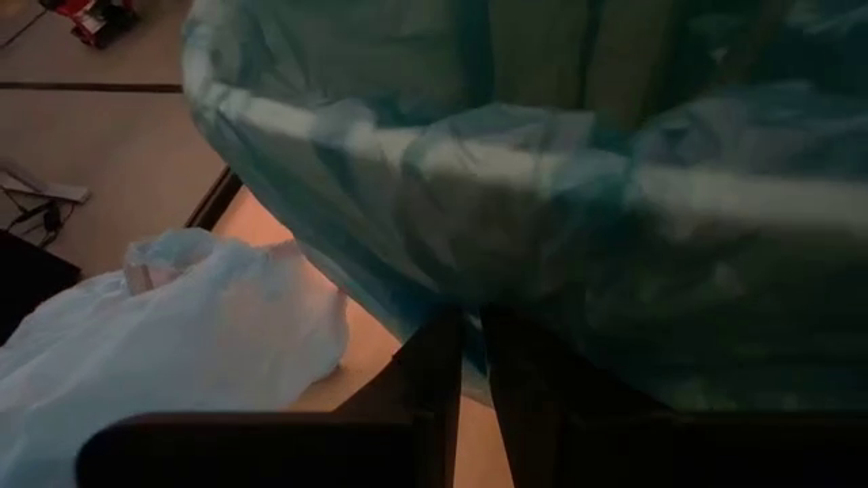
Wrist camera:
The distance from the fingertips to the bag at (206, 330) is 199mm.
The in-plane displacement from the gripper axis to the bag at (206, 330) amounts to 141mm left and 73mm down.
